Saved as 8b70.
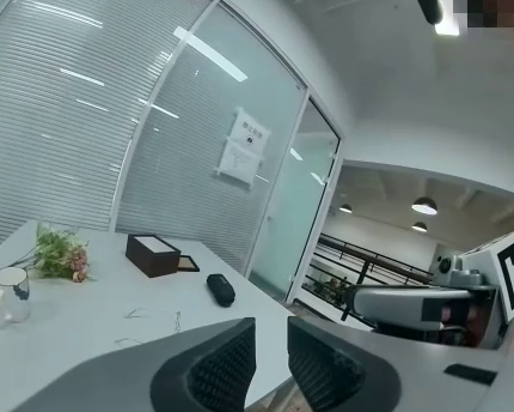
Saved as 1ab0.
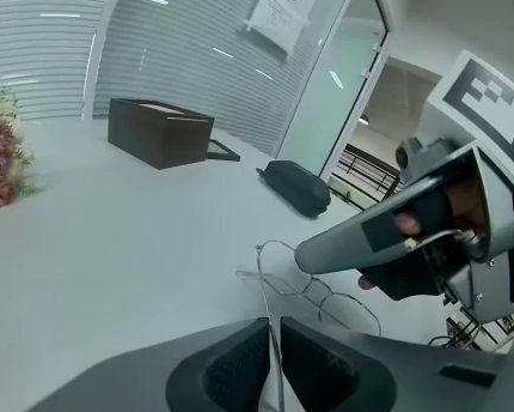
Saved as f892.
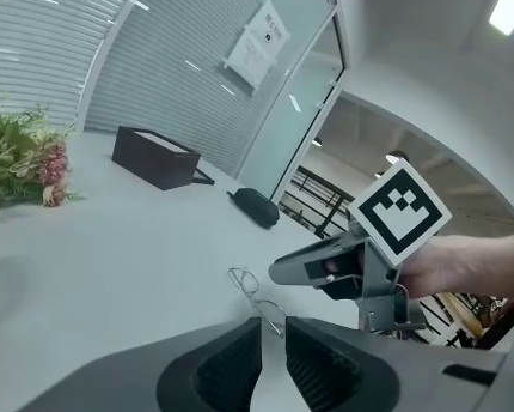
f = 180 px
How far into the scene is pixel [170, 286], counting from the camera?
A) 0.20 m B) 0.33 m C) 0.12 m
A

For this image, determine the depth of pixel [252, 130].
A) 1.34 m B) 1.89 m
A

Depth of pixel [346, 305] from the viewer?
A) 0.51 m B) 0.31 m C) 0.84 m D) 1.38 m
B

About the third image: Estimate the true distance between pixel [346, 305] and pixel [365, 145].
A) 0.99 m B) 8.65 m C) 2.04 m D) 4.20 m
D

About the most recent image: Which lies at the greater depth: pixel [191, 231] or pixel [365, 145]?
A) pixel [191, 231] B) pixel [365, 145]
B

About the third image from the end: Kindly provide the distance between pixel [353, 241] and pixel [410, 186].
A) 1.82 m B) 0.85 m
A

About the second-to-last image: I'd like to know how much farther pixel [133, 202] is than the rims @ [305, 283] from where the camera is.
0.03 m

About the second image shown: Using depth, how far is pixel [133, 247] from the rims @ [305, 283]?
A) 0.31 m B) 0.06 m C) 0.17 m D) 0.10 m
C

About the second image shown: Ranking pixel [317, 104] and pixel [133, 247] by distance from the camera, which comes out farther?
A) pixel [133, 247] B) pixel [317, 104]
B

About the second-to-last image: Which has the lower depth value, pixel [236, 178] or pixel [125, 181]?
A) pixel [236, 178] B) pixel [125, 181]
B

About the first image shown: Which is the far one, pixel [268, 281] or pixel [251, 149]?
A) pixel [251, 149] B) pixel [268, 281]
B

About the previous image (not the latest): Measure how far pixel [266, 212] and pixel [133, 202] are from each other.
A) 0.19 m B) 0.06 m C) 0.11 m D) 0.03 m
A

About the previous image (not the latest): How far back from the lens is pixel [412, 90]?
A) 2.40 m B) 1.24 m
A

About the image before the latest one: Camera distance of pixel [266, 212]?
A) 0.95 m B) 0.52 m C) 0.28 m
C

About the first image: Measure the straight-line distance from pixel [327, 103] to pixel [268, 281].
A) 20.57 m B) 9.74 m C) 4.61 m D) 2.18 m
D

